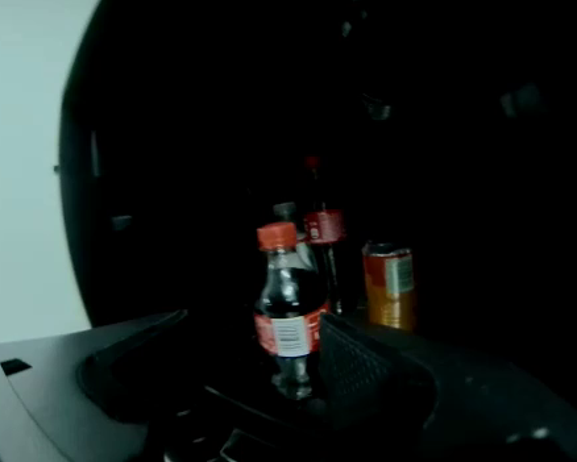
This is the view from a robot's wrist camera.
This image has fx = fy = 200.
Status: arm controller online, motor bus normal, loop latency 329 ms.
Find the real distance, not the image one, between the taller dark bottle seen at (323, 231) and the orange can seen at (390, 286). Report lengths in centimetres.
10.9 cm
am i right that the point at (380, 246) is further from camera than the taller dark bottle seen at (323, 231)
no
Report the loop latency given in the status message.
The loop latency is 329 ms.
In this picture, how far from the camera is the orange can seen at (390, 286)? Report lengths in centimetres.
19.9 cm
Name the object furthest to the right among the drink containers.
An orange and red can
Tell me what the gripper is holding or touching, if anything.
The gripper appears to be at a small clear bottle with a red cap and a red label.
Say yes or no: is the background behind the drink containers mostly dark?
Yes, the background behind them is mostly black.
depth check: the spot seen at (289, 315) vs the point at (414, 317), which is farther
the point at (414, 317)
